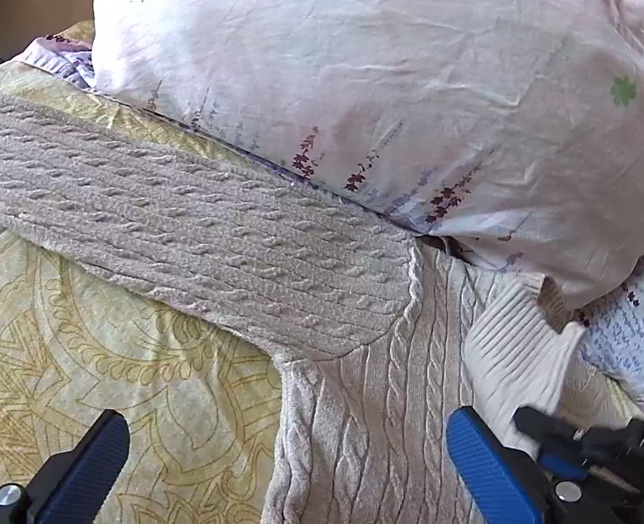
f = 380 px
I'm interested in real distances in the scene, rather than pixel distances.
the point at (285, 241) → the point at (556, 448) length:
8 inches
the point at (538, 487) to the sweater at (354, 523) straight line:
4 inches
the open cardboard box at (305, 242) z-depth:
not in view
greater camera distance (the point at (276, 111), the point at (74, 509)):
the point at (276, 111)
